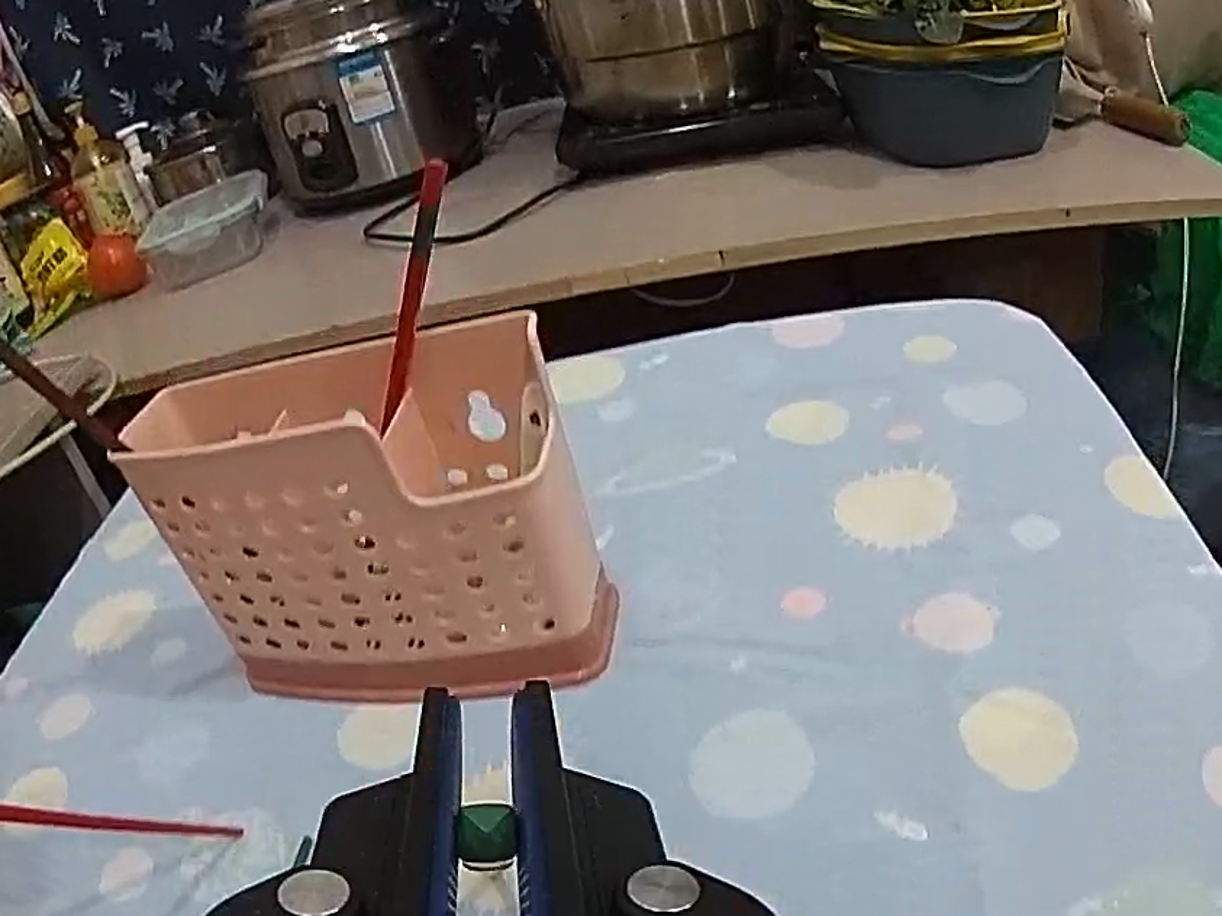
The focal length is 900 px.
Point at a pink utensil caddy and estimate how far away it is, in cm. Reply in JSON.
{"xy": [357, 564], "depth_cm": 35.7}
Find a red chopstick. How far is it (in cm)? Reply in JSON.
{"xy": [406, 322], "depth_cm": 35.3}
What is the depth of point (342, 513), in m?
0.342
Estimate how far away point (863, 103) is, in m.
0.679
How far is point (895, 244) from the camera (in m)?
0.599
